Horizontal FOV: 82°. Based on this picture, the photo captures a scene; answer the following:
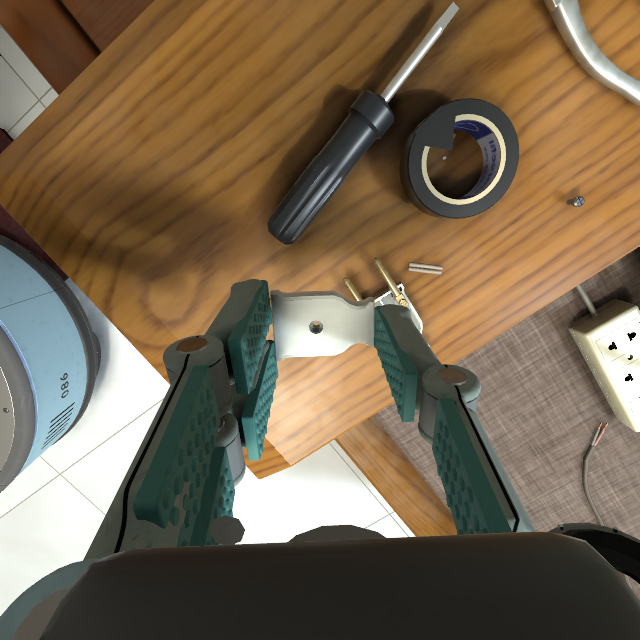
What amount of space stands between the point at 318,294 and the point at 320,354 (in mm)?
25

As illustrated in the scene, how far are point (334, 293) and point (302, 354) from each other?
28 millimetres

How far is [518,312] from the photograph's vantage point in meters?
0.21

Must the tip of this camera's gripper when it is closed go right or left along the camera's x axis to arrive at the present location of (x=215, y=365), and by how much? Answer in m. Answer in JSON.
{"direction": "left", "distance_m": 0.028}

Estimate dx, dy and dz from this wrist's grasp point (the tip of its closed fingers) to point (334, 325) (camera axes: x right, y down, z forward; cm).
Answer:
(0.4, -0.9, 1.2)

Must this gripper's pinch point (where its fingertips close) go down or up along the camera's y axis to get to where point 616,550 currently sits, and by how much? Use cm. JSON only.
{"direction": "down", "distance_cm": 1.6}

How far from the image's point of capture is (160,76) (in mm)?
175

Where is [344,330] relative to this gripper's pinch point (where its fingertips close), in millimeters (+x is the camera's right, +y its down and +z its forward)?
(8, -7, 13)

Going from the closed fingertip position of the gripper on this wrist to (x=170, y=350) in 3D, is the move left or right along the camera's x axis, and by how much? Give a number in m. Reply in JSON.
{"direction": "left", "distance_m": 0.039}

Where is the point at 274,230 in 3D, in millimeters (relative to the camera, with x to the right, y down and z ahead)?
(-22, -44, 178)

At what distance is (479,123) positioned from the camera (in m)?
0.16

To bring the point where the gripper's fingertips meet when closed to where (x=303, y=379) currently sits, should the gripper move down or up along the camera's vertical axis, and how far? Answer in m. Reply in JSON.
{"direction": "down", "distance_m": 0.025}

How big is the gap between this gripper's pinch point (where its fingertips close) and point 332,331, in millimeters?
15

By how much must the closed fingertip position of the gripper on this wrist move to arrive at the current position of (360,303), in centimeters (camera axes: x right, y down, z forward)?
(1.4, -1.8, 1.2)

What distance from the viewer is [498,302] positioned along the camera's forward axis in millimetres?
204

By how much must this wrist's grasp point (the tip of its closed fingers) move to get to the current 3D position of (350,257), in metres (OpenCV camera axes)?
(0.015, -0.045, 0.066)

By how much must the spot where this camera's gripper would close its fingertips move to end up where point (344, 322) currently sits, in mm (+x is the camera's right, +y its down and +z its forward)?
(8, -10, 12)

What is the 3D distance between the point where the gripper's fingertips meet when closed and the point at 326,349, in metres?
0.01

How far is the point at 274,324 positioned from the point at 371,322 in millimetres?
39

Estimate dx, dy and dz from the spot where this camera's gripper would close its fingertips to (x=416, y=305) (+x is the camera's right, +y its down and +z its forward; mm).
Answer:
(53, -19, 73)
